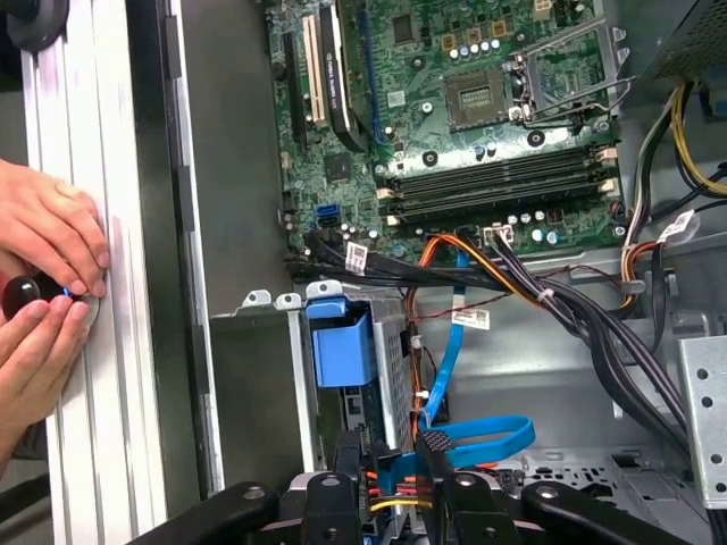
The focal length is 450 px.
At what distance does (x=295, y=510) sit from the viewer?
0.109 meters

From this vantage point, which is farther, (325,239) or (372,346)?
(325,239)

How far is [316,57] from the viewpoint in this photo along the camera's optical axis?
1.148 feet

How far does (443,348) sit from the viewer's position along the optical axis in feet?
1.127

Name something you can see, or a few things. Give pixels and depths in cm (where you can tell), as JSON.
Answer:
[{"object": "disk", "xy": [341, 353], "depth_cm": 20.2}, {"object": "blue data cable", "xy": [486, 455]}]

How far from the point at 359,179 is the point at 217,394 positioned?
191 mm

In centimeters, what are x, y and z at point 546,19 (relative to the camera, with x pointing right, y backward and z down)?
(13.2, -31.6, -18.3)

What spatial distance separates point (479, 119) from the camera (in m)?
0.326

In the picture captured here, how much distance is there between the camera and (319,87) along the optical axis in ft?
1.143

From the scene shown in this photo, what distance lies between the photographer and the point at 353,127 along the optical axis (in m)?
0.294

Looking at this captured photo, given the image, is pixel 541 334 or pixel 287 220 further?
pixel 287 220

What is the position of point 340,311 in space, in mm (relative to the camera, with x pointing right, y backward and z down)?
(-9, -199, 15)

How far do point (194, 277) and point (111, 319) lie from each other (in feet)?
0.905

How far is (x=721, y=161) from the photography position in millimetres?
295

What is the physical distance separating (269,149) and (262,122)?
0.021 m

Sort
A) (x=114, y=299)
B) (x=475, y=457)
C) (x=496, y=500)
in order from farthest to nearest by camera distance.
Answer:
1. (x=114, y=299)
2. (x=475, y=457)
3. (x=496, y=500)

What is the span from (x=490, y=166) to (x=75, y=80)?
1.396ft

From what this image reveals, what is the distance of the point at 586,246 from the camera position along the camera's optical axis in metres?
0.311
